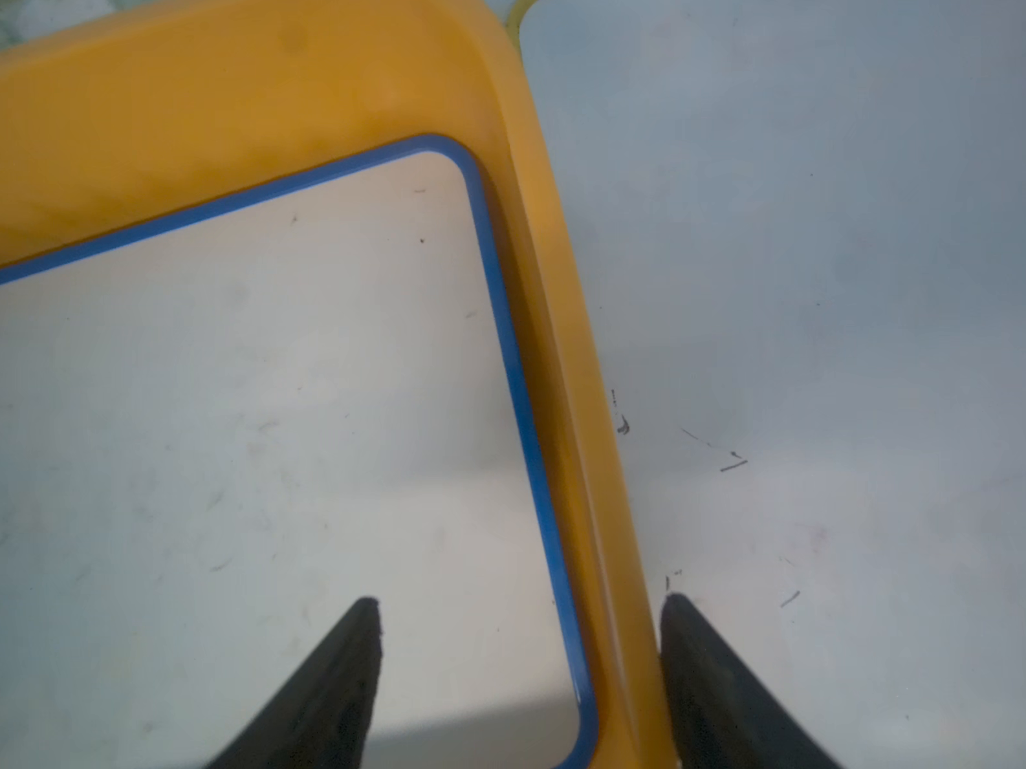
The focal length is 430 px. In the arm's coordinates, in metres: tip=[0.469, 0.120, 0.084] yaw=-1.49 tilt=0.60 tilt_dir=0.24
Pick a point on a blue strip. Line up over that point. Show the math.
Blue strip: at (438, 144)
Spot straight below the gripper: (524, 548)
Error right in the picture ~ -0.033 m
Error up in the picture ~ 0.141 m
Picture right, in the arm's axes = (cos(yaw), sin(yaw)) = (cos(-1.49), sin(-1.49)) = (0.081, -0.997)
Picture up, in the arm's axes = (-sin(yaw), cos(yaw)) = (0.997, 0.081)
Move = error right * picture right + error up * picture up = -0.033 * (0.081, -0.997) + 0.141 * (0.997, 0.081) = (0.138, 0.044) m
Goal = tip + move = (0.469, 0.120) + (0.138, 0.044) = (0.607, 0.164) m
Distance to move = sqrt(0.138**2 + 0.044**2) = 0.145 m
Already lined up (within 0.02 m)? 0.145 >= 0.02, so no
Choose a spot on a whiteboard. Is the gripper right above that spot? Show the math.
Whiteboard: at (193, 438)
Spot straight below the gripper: (524, 548)
Error right in the picture ~ -0.130 m
Error up in the picture ~ 0.036 m
Picture right, in the arm's axes = (cos(yaw), sin(yaw)) = (cos(-1.49), sin(-1.49)) = (0.081, -0.997)
Picture up, in the arm's axes = (-sin(yaw), cos(yaw)) = (0.997, 0.081)
Move = error right * picture right + error up * picture up = -0.130 * (0.081, -0.997) + 0.036 * (0.997, 0.081) = (0.025, 0.133) m
Goal = tip + move = (0.469, 0.120) + (0.025, 0.133) = (0.494, 0.253) m
Distance to move = sqrt(0.025**2 + 0.133**2) = 0.135 m
Lined up (within 0.02 m)? 0.135 >= 0.02, so no
